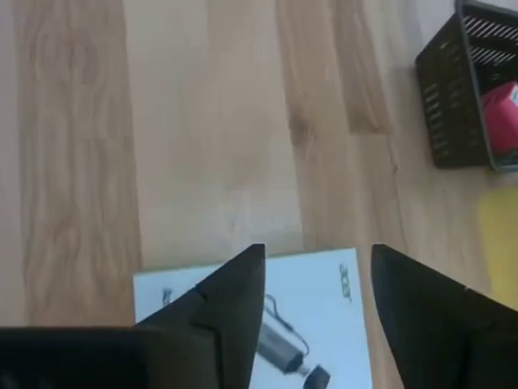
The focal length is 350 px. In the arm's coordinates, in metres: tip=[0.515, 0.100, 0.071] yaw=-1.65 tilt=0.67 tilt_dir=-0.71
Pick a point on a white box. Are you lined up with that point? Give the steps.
White box: at (312, 280)
Where the gripper would land, going straight down: (238, 255)
Offset right in the image ≈ 0.036 m
Offset up in the image ≈ -0.012 m
Image right, in the arm's axes = (cos(yaw), sin(yaw)) = (cos(-1.65), sin(-1.65)) = (-0.079, -0.997)
Image up, in the arm's axes = (-sin(yaw), cos(yaw)) = (0.997, -0.079)
Move = offset right × image right + offset up × image up = 0.036 × (-0.079, -0.997) + (-0.012) × (0.997, -0.079) = (-0.015, -0.035) m
New position = tip + move = (0.515, 0.100) + (-0.015, -0.035) = (0.500, 0.065) m
Distance to move = √((-0.015)² + (-0.035)²) = 0.038 m
Lined up (within 0.02 m)? 0.038 ≥ 0.02, so no
